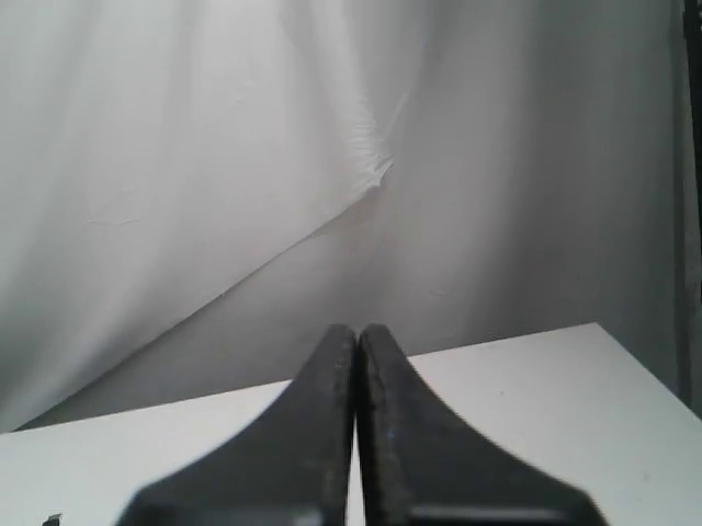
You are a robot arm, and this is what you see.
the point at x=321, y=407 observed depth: 0.08 metres
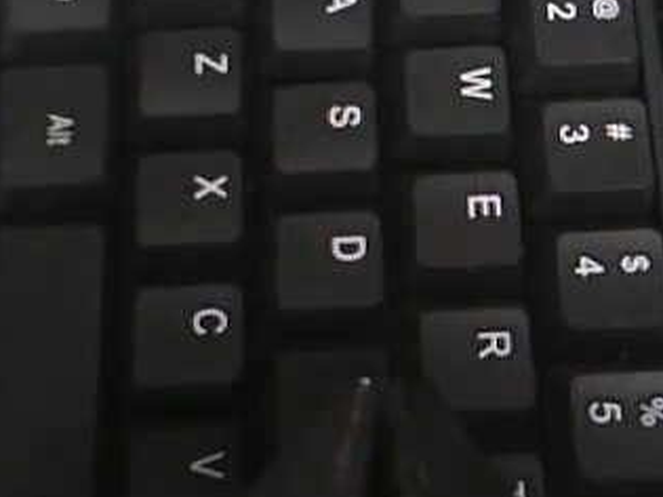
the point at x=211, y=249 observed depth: 0.14 metres
